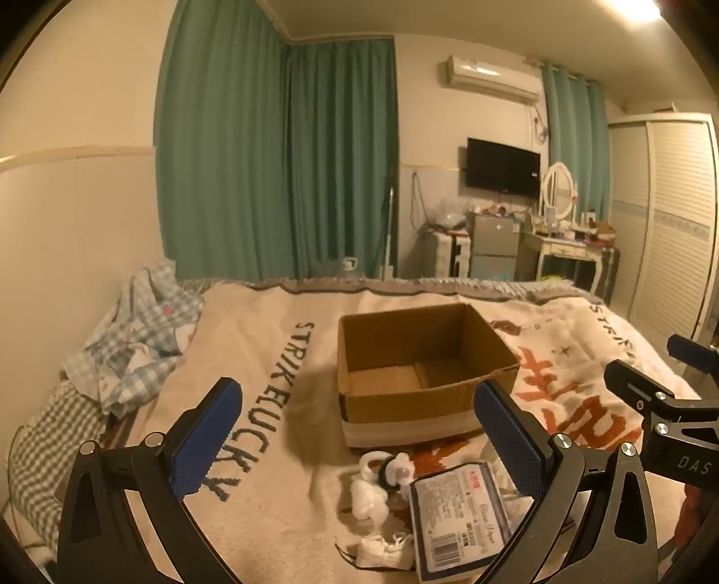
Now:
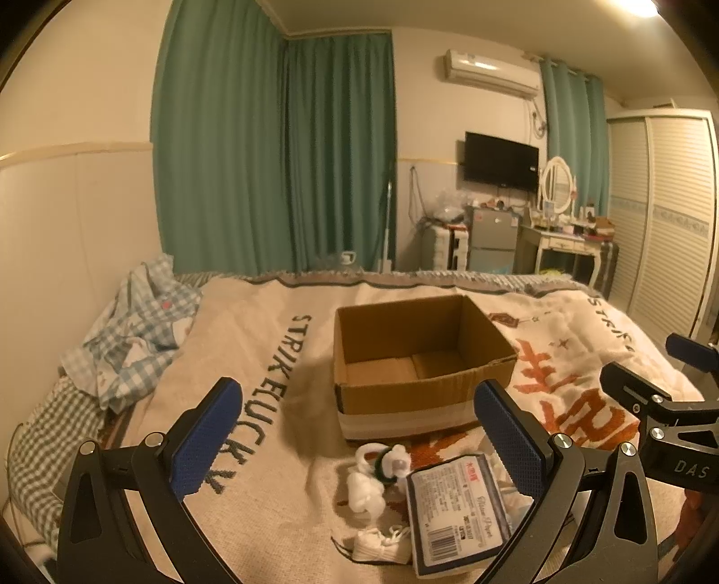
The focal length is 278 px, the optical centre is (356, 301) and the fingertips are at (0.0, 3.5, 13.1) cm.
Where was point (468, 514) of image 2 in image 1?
[470, 521]
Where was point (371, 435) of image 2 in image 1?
[374, 443]
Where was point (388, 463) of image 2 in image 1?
[392, 471]
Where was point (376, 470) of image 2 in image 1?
[380, 477]
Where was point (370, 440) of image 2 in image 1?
[374, 448]
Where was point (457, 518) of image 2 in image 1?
[459, 525]
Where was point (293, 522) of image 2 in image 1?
[296, 529]
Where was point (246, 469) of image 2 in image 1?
[250, 477]
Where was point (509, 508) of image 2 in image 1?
[511, 515]
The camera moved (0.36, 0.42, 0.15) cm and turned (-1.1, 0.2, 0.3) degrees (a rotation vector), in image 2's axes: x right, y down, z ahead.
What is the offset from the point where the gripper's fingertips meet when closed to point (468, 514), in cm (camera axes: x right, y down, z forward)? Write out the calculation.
In image 1: (470, 521)
Lens distortion: too large to triangulate
Estimated depth ≈ 16.9 cm
Right of the camera ≈ 9.4 cm
Down from the camera ≈ 18.0 cm
Offset = (right, down, depth) - fingertips = (9.4, 18.0, 16.9) - (0.0, 3.5, 13.1) = (9.4, 14.5, 3.8) cm
Between the fingers? no
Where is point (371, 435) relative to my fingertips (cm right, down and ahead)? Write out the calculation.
In image 1: (374, 443)
Lens distortion: small
Without the rotation = (374, 443) rotated by (1.1, -0.2, -0.3) degrees = (374, 436)
Parallax in x = 374 - 371 = 3 px, too small to triangulate
Estimated depth ≈ 29.8 cm
Right of the camera ≈ 1.7 cm
Down from the camera ≈ 15.7 cm
Offset = (right, down, depth) - fingertips = (1.7, 15.7, 29.8) - (0.0, 3.5, 13.1) = (1.7, 12.2, 16.7) cm
Between the fingers? no
